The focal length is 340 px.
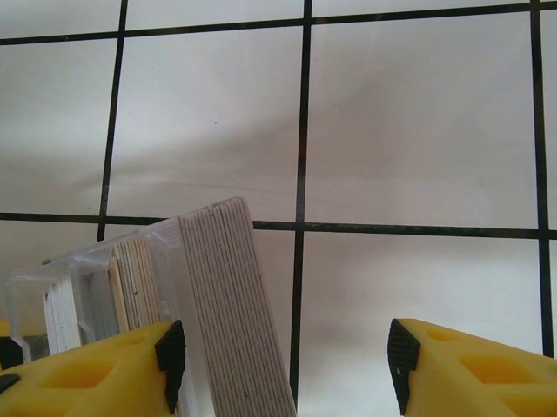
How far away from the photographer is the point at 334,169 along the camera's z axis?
15.5 cm

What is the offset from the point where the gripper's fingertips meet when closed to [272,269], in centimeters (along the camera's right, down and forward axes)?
(-0.4, -0.8, 6.2)

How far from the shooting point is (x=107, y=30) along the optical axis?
184 mm

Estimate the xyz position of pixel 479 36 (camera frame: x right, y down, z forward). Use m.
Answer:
(0.089, -0.079, 0.152)

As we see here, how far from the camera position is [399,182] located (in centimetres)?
15.0

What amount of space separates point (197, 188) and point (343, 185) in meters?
0.07

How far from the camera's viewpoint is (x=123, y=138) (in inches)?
6.88

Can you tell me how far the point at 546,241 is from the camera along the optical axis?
0.14 meters

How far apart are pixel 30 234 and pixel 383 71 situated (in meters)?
0.19

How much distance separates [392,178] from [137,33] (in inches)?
5.96

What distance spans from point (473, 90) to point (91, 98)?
18.7 cm

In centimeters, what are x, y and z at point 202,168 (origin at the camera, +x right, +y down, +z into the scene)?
(-3.7, -2.1, 16.6)

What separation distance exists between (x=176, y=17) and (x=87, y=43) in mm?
52

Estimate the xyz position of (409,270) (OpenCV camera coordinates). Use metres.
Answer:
(0.056, 0.025, 0.146)

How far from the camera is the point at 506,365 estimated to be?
0.07 m

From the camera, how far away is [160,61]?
176mm

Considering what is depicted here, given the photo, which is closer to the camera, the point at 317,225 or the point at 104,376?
the point at 104,376

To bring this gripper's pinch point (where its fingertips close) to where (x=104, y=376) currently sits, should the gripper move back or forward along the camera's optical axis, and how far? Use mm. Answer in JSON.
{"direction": "back", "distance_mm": 23}

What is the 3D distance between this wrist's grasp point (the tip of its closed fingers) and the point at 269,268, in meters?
0.06

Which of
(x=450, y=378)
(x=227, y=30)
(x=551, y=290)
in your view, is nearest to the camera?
(x=450, y=378)

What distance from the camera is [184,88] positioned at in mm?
172

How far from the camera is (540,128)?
0.470ft

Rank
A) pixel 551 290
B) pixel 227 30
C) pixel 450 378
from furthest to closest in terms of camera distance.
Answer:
pixel 227 30, pixel 551 290, pixel 450 378

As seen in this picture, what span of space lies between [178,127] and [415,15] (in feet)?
0.41

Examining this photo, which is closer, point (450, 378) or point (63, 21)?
point (450, 378)

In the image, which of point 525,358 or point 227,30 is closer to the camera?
point 525,358

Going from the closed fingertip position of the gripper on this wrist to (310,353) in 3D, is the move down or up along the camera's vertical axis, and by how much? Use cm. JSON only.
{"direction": "down", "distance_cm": 2.7}
